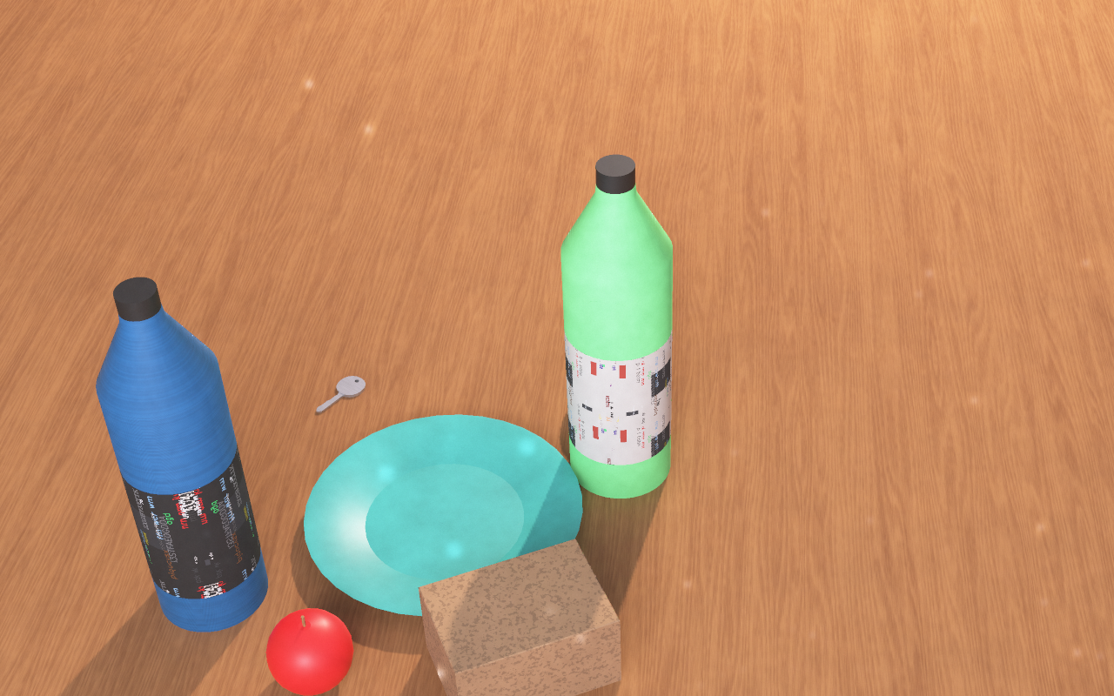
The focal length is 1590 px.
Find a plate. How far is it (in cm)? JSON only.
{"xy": [436, 506], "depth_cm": 135.7}
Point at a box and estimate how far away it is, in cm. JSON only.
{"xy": [523, 627], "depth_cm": 116.6}
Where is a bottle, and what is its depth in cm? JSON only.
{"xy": [180, 465], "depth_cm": 115.0}
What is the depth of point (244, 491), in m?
1.225
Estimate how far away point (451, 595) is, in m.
1.192
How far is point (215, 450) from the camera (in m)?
1.164
